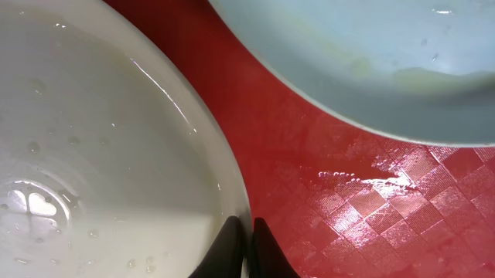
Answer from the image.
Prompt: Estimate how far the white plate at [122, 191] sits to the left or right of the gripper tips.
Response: Left: 49 millimetres

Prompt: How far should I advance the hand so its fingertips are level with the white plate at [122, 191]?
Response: Roughly 10 millimetres

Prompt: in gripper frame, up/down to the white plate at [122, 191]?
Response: Up: 10 millimetres

